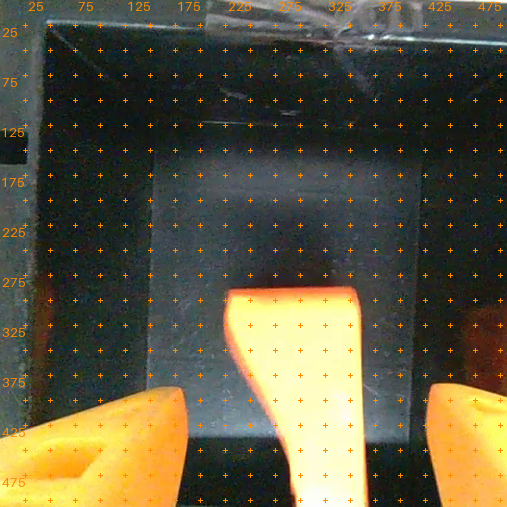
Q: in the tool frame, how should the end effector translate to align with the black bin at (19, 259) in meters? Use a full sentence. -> The end effector points straight at the black bin at (19, 259) after shifting 0.062 m left and 0.024 m up.
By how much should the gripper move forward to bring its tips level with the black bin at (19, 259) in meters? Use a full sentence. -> The approach depth from the fingertips to the black bin at (19, 259) is about 0.017 m.
